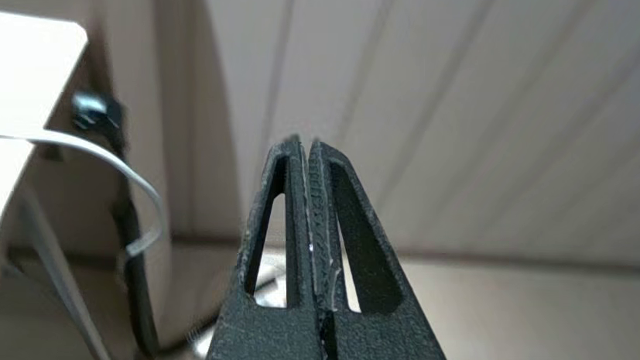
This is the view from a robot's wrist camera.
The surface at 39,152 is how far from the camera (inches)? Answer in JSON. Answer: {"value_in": 13.9}
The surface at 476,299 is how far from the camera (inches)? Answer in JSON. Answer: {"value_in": 47.2}
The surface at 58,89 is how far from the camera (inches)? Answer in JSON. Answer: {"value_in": 14.7}
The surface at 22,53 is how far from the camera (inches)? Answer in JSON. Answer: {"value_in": 15.1}
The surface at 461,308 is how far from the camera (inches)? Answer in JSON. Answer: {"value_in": 46.6}
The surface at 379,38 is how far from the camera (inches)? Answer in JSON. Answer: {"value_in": 24.7}
